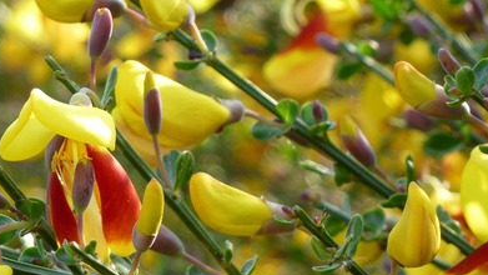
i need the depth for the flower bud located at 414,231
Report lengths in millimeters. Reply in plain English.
The distance from the camera to the flower bud located at 414,231 is 261 millimeters.
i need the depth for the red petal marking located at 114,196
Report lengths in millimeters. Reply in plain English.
The distance from the camera to the red petal marking located at 114,196 is 269 millimeters.
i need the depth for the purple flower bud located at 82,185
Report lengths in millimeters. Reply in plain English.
The distance from the camera to the purple flower bud located at 82,185 is 258 millimeters.
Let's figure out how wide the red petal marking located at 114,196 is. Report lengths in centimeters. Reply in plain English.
Edge to edge, the red petal marking located at 114,196 spans 0.6 centimeters.
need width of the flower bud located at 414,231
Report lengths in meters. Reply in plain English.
The span of the flower bud located at 414,231 from edge to edge is 0.008 meters.
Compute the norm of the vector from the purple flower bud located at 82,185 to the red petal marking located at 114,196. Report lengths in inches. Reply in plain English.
From the purple flower bud located at 82,185 to the red petal marking located at 114,196 it is 0.5 inches.
